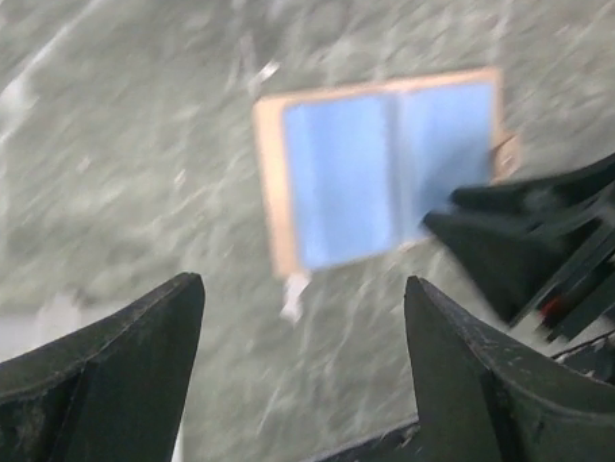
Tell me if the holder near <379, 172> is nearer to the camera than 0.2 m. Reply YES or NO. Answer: NO
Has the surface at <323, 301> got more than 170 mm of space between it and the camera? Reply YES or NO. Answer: YES
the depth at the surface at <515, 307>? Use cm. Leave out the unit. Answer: 28.2
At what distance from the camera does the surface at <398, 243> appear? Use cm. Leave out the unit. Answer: 34.1
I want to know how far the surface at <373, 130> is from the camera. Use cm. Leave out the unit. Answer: 31.2
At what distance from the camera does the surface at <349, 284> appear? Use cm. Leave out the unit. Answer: 33.7
